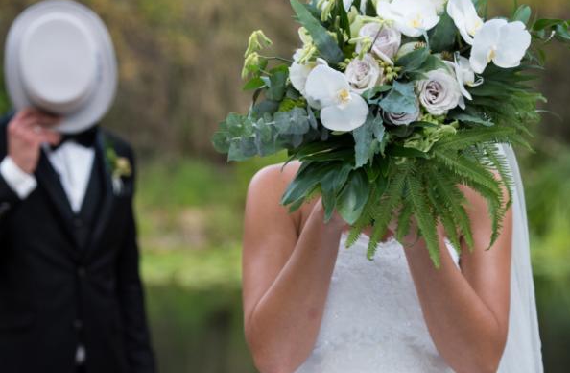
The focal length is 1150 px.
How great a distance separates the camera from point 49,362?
353 centimetres

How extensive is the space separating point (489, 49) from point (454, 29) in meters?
0.08

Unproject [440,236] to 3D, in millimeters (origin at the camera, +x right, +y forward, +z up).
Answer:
(316, 2344, -100)

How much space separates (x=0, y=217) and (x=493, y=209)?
176 centimetres

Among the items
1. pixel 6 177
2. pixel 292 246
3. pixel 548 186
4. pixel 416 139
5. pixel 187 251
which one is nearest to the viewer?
pixel 416 139

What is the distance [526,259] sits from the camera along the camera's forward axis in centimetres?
278

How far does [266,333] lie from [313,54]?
604 mm

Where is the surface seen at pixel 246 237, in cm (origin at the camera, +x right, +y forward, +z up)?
(-8, 250, -11)

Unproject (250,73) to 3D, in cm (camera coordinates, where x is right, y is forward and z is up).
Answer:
(-7, 227, 22)

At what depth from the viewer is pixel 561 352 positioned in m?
9.47

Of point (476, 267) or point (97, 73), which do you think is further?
point (97, 73)

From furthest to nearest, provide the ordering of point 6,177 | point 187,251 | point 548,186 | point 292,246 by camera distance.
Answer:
point 548,186 → point 187,251 → point 6,177 → point 292,246

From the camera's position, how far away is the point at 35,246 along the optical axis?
3569 millimetres

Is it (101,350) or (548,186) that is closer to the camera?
(101,350)

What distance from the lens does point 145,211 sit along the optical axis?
1321 centimetres

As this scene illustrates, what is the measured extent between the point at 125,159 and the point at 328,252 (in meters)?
1.69

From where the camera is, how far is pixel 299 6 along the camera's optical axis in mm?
2169

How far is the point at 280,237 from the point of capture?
247cm

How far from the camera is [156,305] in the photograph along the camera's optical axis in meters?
10.5

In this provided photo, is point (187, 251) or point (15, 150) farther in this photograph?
point (187, 251)

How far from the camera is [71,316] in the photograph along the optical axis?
359cm

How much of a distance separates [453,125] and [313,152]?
0.26 meters

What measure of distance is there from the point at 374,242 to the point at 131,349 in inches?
72.9
